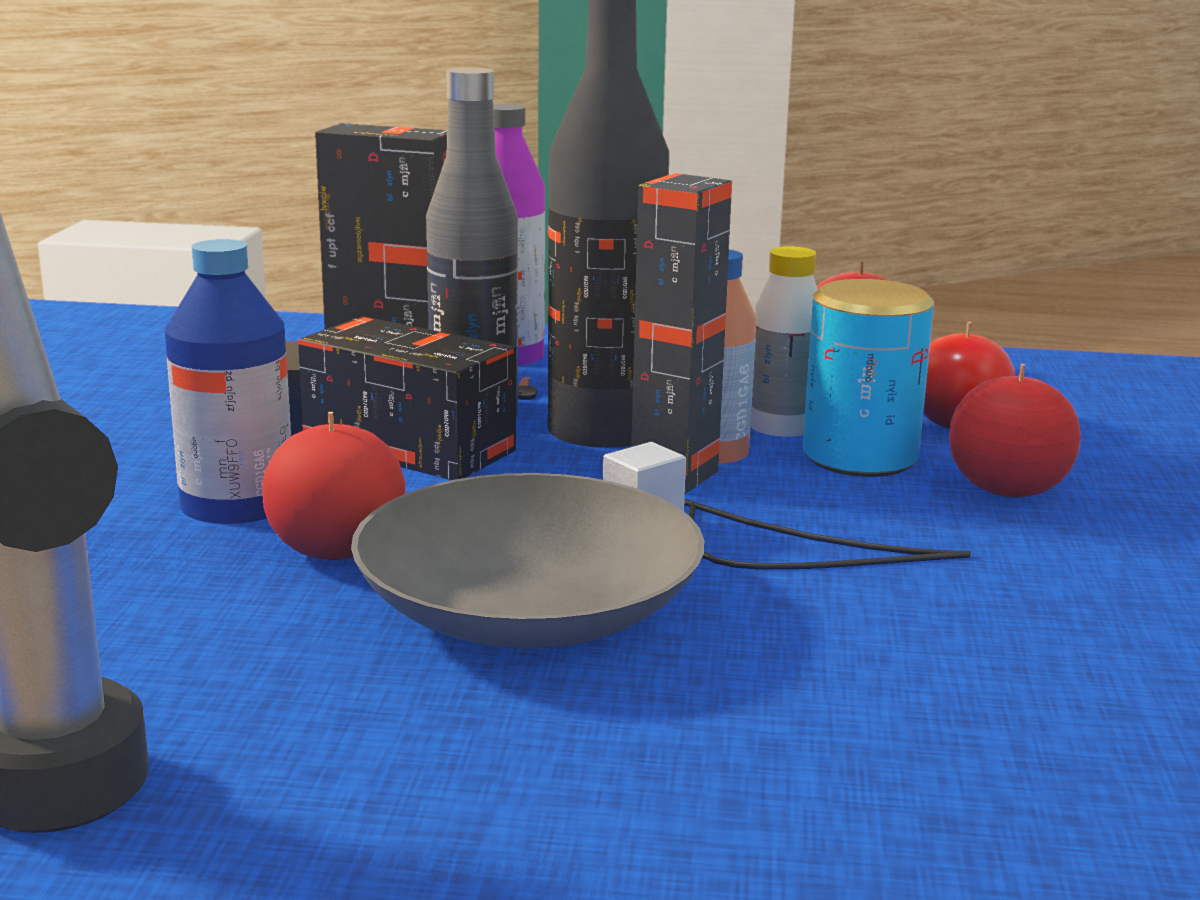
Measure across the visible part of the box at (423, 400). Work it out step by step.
True size ~ 14.0 cm
Edge pixels: (300, 376), (515, 419)
Apparent size = sqrt((515 - 300)**2 + (419 - 376)**2) = 219 px
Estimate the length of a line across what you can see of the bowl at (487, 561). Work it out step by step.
True size ~ 16.9 cm
Edge pixels: (355, 561), (699, 561)
Apparent size = 699 - 355 = 344 px
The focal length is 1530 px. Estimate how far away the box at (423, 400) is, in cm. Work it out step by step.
Distance = focal length * true size / apparent size = 1530 * 14.0 / 219 = 97.8 cm
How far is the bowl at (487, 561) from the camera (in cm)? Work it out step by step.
Distance = focal length * true size / apparent size = 1530 * 16.9 / 344 = 75.2 cm
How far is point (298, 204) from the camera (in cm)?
333.1
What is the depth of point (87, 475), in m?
0.559
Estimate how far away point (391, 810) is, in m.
0.611
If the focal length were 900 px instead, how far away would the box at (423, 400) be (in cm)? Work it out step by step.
Distance = focal length * true size / apparent size = 900 * 14.0 / 219 = 57.5 cm
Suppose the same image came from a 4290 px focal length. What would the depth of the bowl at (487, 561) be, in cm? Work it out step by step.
Distance = focal length * true size / apparent size = 4290 * 16.9 / 344 = 210.8 cm
